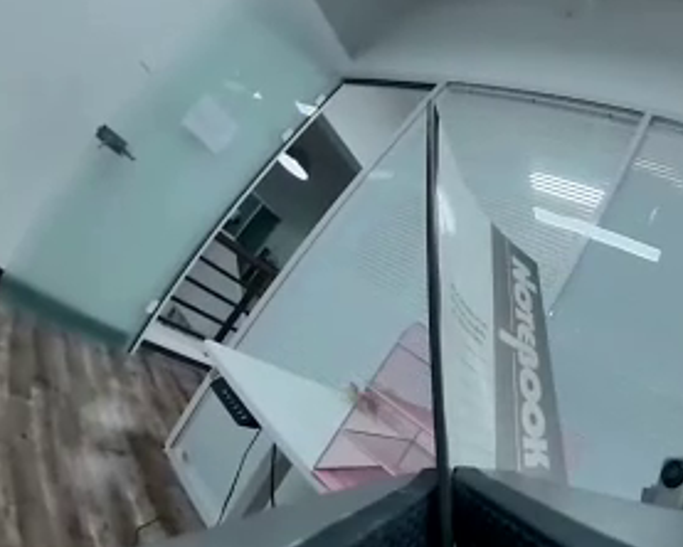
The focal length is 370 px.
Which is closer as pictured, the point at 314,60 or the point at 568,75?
the point at 568,75

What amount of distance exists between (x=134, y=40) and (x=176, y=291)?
160.8 centimetres

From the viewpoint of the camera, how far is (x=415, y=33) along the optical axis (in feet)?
7.17

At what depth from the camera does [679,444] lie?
61.8 cm

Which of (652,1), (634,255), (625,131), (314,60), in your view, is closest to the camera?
(634,255)

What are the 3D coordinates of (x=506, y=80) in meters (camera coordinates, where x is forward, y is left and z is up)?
(1.527, -0.743, 0.939)

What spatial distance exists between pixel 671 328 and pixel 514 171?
2.691 ft

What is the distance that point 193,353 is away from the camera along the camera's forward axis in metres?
2.65

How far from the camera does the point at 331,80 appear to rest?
7.749ft

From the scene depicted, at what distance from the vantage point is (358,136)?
2.85 metres

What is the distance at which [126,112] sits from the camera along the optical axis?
173.7cm

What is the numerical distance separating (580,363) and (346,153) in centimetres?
253.6

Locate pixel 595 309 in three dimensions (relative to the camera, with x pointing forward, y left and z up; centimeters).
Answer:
(90.1, -72.2, -10.6)

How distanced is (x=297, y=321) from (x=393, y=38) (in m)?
2.02

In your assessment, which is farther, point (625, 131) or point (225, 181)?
point (225, 181)

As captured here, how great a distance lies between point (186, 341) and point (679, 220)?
2.95 metres

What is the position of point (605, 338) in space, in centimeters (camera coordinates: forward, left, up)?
(85.0, -72.0, -18.8)

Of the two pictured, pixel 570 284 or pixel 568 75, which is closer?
pixel 570 284

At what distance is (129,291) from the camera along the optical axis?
207.8 centimetres

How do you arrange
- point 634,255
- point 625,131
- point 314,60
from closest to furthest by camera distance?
point 634,255 → point 625,131 → point 314,60

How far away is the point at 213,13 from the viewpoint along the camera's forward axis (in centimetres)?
178.0

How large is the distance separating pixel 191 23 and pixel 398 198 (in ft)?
4.72

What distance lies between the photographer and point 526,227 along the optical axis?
45.55 inches
